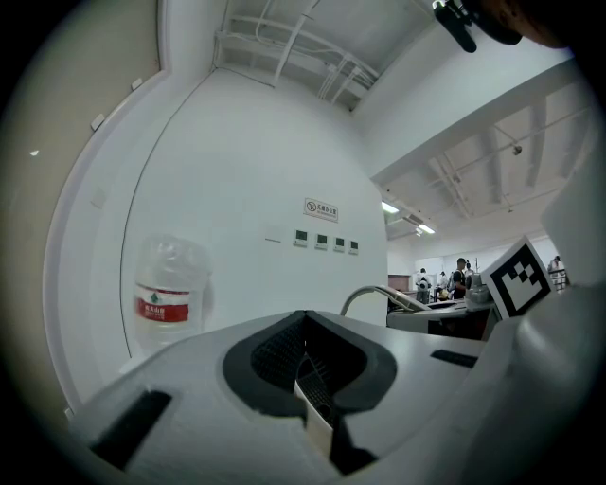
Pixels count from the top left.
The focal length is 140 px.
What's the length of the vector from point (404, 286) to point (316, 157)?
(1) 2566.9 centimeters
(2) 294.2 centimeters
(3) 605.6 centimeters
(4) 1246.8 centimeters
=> 3
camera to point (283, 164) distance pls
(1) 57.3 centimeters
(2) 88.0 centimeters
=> 2
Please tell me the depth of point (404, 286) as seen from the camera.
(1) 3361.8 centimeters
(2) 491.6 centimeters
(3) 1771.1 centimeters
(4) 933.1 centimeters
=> 2
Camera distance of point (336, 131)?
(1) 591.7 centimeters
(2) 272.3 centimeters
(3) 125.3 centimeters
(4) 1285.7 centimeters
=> 3
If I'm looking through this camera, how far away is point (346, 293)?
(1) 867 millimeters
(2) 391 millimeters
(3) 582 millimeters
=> 1
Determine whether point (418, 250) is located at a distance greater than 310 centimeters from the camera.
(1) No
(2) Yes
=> 2
